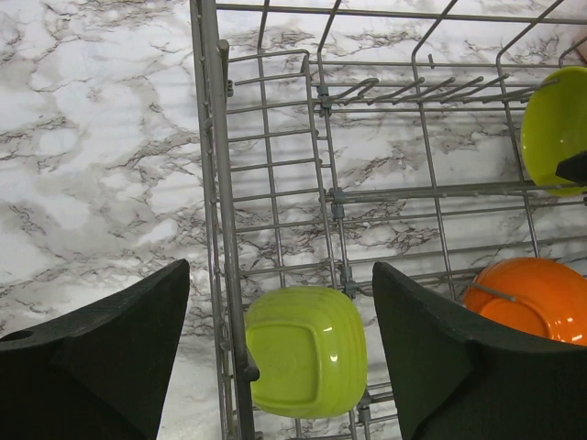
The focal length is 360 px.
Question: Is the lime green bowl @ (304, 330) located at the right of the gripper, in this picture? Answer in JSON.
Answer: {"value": true}

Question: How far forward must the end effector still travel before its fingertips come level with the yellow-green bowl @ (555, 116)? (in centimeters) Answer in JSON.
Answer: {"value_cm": 22.8}

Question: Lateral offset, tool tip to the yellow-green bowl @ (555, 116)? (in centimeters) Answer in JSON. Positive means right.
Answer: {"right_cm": 26.5}

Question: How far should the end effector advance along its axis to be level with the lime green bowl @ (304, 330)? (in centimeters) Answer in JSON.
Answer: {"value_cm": 2.3}

